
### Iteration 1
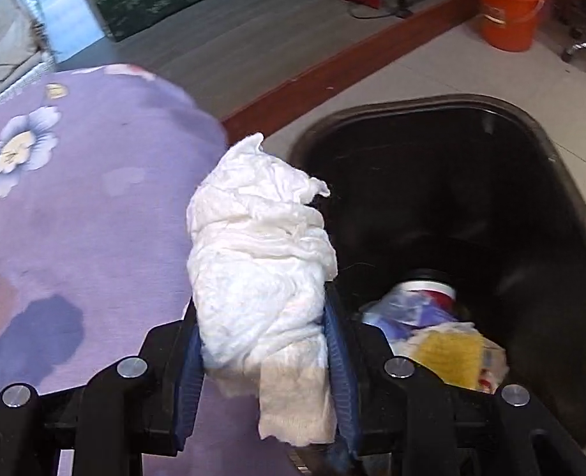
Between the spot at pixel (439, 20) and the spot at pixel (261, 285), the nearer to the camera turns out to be the spot at pixel (261, 285).

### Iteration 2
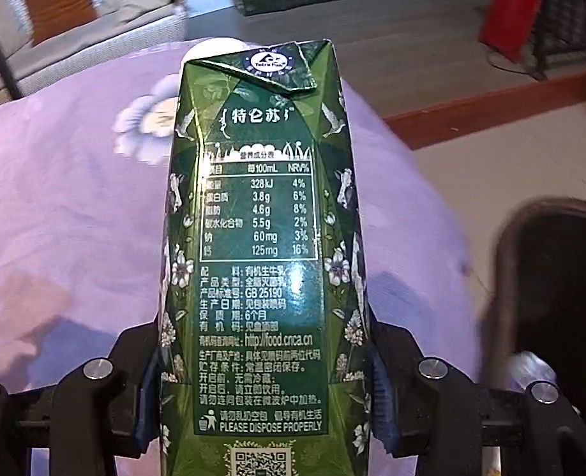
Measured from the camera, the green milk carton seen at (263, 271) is 0.085 m away.
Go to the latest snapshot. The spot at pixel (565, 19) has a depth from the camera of 1.114 m.

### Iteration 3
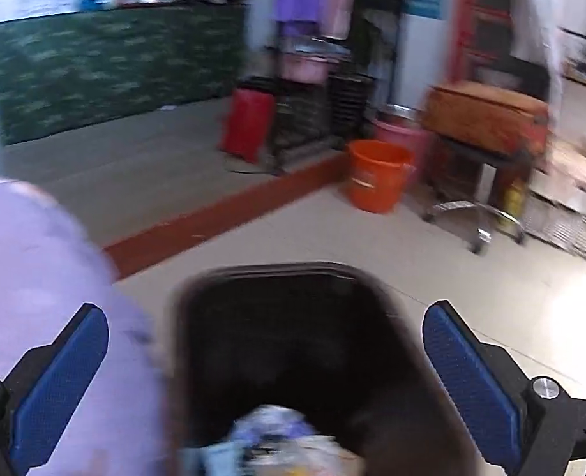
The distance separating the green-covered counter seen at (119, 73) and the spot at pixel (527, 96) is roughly 2.264 m.
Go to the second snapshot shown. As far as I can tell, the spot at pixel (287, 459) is 0.074 m from the camera.
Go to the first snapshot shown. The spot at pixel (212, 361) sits 0.099 m from the camera.
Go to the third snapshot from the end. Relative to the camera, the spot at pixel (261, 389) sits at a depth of 0.100 m.
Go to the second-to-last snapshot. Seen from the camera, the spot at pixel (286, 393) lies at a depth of 0.078 m.
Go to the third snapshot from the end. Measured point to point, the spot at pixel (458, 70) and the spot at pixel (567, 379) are 1.345 m apart.
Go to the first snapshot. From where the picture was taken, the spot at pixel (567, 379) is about 0.210 m away.
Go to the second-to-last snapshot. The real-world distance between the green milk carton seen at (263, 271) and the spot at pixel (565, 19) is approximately 1.738 m.
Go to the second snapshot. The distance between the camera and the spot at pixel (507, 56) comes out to 1.339 m.
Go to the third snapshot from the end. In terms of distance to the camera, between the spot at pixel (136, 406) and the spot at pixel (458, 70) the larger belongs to the spot at pixel (458, 70).
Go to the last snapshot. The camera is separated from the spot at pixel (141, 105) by 2.337 m.
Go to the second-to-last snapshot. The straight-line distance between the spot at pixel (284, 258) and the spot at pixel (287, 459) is 0.045 m.
